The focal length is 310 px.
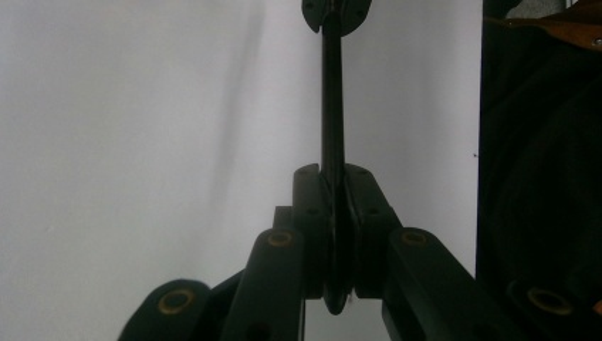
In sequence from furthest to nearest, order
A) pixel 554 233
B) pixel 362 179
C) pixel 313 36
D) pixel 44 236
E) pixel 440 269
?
1. pixel 554 233
2. pixel 313 36
3. pixel 44 236
4. pixel 362 179
5. pixel 440 269

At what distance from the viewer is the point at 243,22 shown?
0.177 metres

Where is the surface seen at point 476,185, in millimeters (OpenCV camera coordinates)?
(102, 8, 179)

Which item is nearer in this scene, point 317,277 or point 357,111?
point 317,277

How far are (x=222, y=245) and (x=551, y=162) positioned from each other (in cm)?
23.8

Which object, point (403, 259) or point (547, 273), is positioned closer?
point (403, 259)

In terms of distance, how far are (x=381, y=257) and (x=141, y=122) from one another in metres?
0.139

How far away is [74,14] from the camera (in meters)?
0.163

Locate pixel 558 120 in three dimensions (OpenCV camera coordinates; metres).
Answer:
(0.193, -0.038, 0.229)

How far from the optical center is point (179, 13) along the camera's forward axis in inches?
6.76

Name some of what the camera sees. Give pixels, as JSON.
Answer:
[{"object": "rod", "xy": [331, 107]}]

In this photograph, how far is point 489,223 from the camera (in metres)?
0.238

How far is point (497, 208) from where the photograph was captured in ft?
0.775

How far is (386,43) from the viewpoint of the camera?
0.187m

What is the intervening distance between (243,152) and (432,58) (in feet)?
0.425

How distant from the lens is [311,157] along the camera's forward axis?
169 millimetres

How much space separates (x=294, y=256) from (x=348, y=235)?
0.027m

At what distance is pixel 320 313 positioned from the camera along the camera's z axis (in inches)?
6.13
